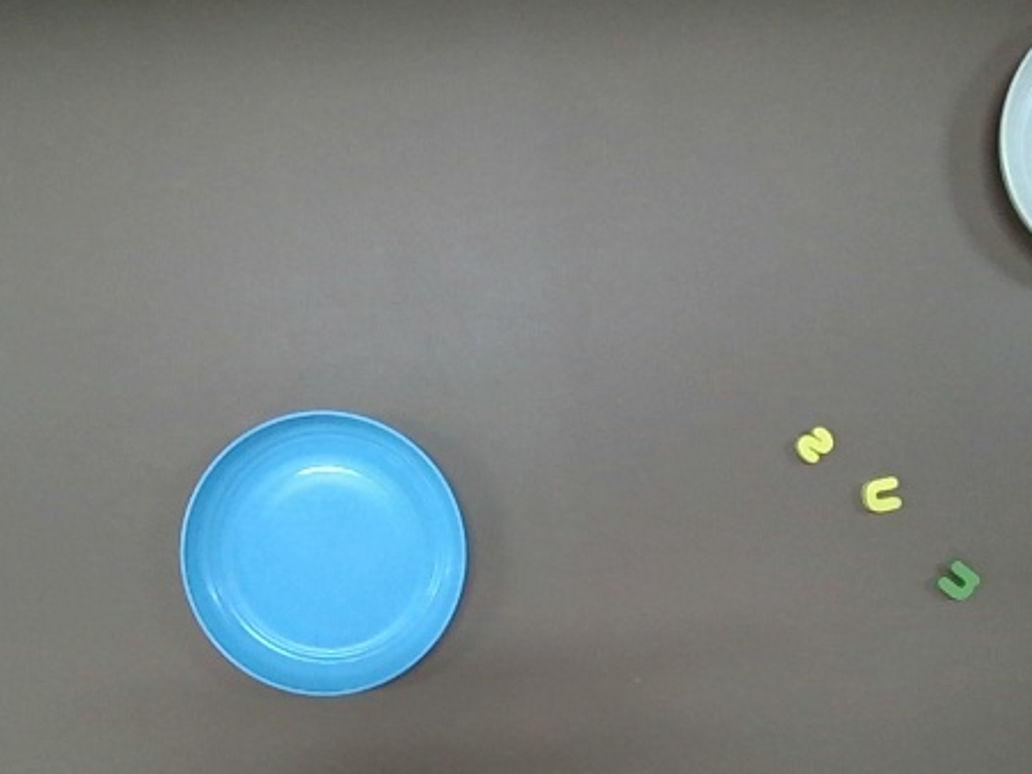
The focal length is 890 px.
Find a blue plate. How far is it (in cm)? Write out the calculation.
Location: (321, 553)
Edges: (179, 553), (467, 553)
Size in pixels = 467 − 179 = 288 px
Actual size ≈ 20.0 cm
Distance = focal length × actual size ÷ size in pixels = 890 × 20.0 ÷ 288 = 61.8 cm
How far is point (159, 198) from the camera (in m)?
0.628
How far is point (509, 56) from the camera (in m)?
0.620
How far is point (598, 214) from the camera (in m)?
0.624
